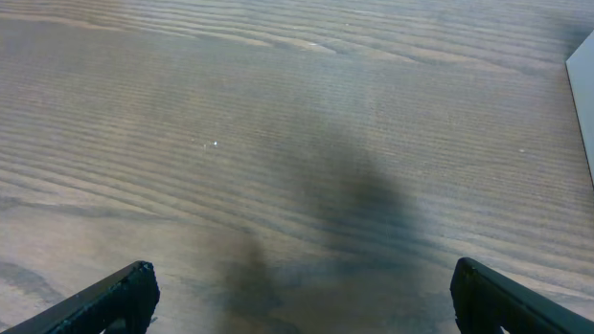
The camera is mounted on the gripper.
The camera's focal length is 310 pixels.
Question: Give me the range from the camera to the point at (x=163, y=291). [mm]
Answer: Roughly 181 mm from the viewpoint.

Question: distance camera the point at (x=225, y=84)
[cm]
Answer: The camera is 26.7 cm from the point at (x=225, y=84).

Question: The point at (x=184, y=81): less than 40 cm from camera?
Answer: Yep.

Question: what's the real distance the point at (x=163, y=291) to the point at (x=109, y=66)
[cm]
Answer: Somewhere around 21.7 cm.

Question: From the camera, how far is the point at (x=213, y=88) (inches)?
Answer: Depth: 10.5 in.

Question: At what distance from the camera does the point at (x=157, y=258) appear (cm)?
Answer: About 19.2 cm.

